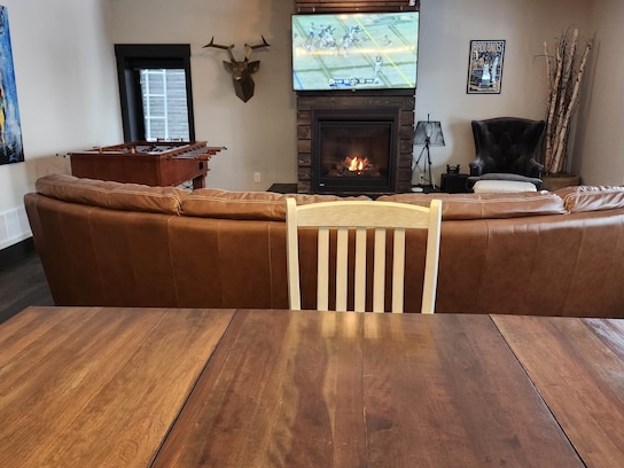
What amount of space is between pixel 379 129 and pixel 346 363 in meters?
4.90

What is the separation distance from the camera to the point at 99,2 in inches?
213

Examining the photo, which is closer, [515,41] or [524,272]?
[524,272]

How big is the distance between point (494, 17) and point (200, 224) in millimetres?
4808

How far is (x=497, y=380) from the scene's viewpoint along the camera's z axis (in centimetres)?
91

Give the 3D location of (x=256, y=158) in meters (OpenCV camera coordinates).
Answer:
(-0.67, -0.91, 6.00)

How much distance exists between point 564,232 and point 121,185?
6.66ft

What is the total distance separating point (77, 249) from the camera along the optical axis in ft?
7.78

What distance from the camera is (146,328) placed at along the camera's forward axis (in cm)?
111

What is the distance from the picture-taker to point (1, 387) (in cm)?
88

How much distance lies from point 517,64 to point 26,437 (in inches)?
235

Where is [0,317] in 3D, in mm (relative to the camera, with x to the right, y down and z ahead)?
(-1841, 491, 2959)

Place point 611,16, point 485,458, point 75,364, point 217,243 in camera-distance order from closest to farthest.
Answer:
point 485,458 → point 75,364 → point 217,243 → point 611,16

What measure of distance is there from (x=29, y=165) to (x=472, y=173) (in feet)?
14.1

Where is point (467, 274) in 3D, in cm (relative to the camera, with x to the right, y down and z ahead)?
(66, 17, 211)

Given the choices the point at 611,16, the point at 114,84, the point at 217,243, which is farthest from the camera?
the point at 114,84

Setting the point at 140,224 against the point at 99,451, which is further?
the point at 140,224

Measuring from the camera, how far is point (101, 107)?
5.42 meters

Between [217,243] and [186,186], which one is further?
[186,186]

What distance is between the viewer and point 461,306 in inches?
85.7

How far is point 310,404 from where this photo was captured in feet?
2.76

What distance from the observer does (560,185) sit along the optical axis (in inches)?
208

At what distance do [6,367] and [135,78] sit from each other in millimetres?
5715
